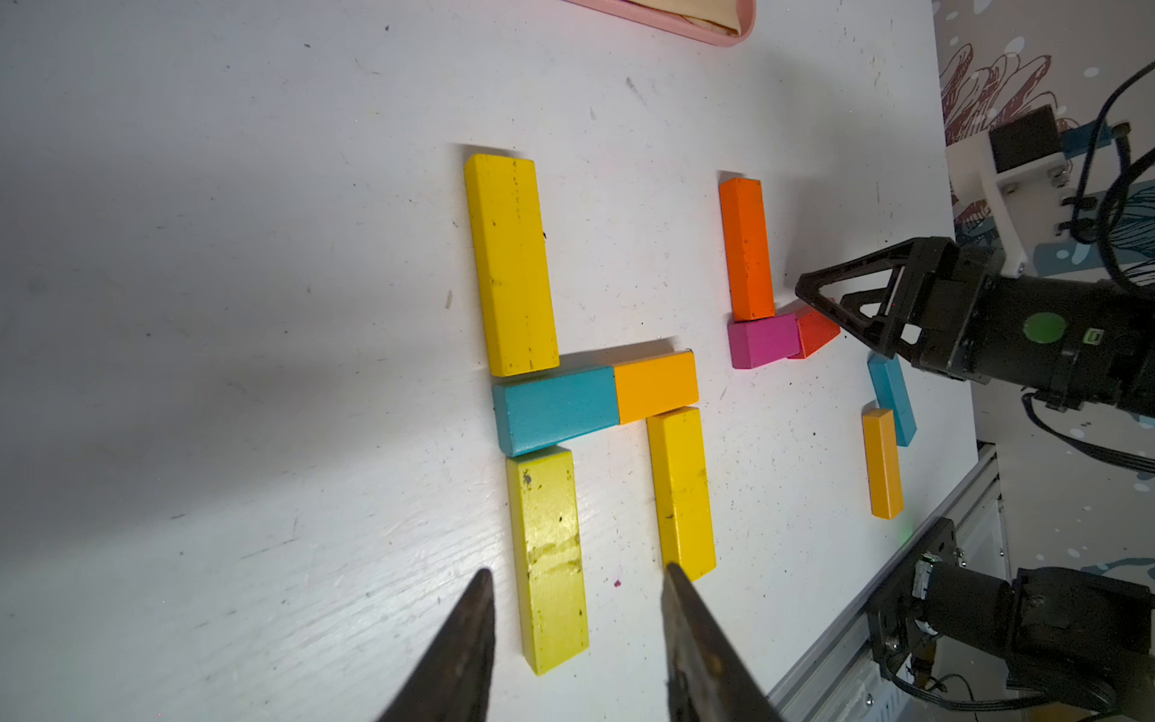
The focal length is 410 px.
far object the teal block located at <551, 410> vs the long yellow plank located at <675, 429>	The long yellow plank
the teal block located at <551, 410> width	3 centimetres
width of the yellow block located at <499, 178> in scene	3 centimetres
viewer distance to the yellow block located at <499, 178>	18 centimetres
